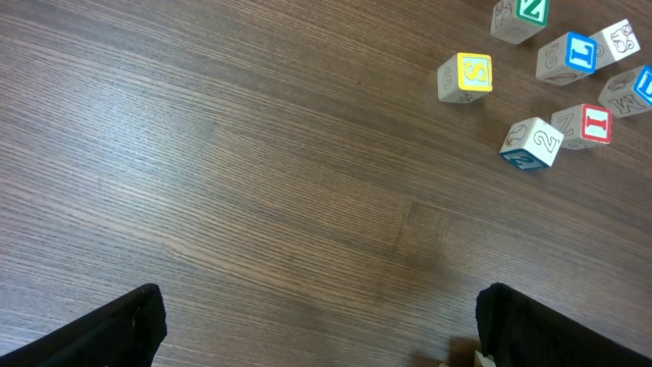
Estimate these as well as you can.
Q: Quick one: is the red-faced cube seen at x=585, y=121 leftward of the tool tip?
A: nope
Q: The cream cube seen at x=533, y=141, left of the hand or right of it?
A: right
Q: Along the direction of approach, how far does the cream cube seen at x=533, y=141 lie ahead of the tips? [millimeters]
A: ~178 millimeters
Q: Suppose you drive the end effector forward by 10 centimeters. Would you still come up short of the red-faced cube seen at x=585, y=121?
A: yep
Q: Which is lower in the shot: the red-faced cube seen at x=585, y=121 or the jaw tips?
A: the jaw tips
